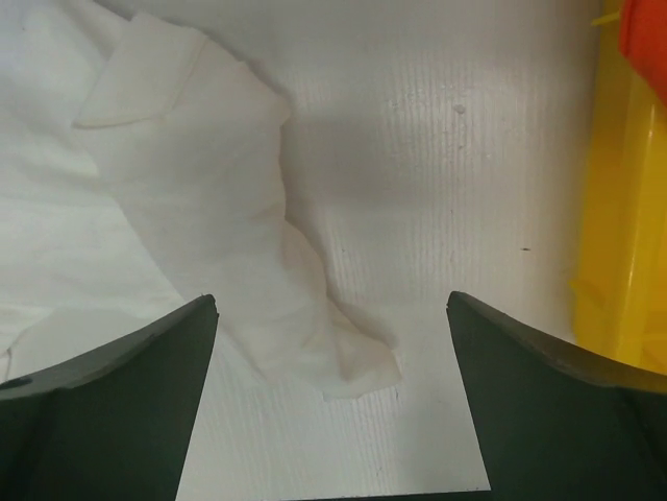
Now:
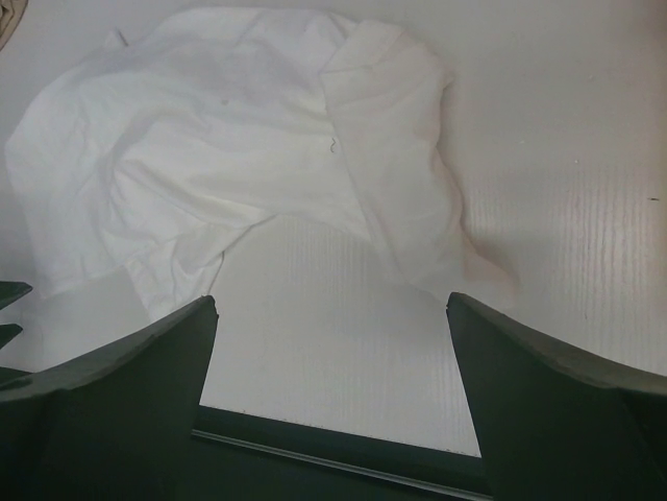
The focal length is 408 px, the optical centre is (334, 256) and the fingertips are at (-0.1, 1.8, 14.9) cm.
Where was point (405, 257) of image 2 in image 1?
[267, 361]
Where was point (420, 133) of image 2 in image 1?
[260, 215]
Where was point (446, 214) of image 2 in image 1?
[310, 306]
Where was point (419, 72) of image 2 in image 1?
[242, 119]
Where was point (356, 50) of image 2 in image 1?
[132, 84]
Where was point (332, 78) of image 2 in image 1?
[101, 139]
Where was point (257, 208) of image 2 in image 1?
[30, 305]
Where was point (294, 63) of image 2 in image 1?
[21, 88]
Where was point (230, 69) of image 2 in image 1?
out of view
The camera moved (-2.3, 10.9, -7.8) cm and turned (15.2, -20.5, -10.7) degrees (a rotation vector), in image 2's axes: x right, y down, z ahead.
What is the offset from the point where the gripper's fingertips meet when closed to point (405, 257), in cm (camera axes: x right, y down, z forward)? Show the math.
Same point in image 1: (267, 361)
Lens distortion: small
Without the rotation = (267, 361) rotated by (-15.2, 20.5, 10.7) degrees = (384, 486)
Parallax in y = 486 - 257 = 229 px
Pixels from centre = 486 - 256 = 230 px
Depth = (focal length * move down - pixels from centre * move ahead) / parallax = (408 * 10.9 - 230 * (-7.8)) / 229 = (4447.2 - (-1794)) / 229 = 6241.2 / 229 = 27.3 cm
Right of the camera = (x - centre x) * depth / focal length = (405 - 334) * 27.3 / 408 = 4.8 cm
Down from the camera = (y - centre y) * depth / focal length = (257 - 256) * 27.3 / 408 = 0.1 cm
Offset = (right, down, depth) - fingertips = (4.8, 0.1, 27.3) - (-0.1, 1.8, 14.9) = (4.9, -1.7, 12.4) cm
Between the fingers? no
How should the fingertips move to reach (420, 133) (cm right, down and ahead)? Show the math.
Same point in image 1: (260, 215)
Lens distortion: small
Without the rotation = (260, 215) rotated by (-15.2, 20.5, 10.7) degrees = (406, 325)
Parallax in y = 325 - 133 = 192 px
Pixels from centre = 325 - 256 = 69 px
Depth = (focal length * move down - pixels from centre * move ahead) / parallax = (408 * 10.9 - 69 * (-7.8)) / 192 = (4447.2 - (-538.2)) / 192 = 4985.4 / 192 = 26.0 cm
Right of the camera = (x - centre x) * depth / focal length = (420 - 334) * 26.0 / 408 = 5.5 cm
Down from the camera = (y - centre y) * depth / focal length = (133 - 256) * 26.0 / 408 = -7.8 cm
Offset = (right, down, depth) - fingertips = (5.5, -7.8, 26.0) - (-0.1, 1.8, 14.9) = (5.6, -9.6, 11.1) cm
Between the fingers? no
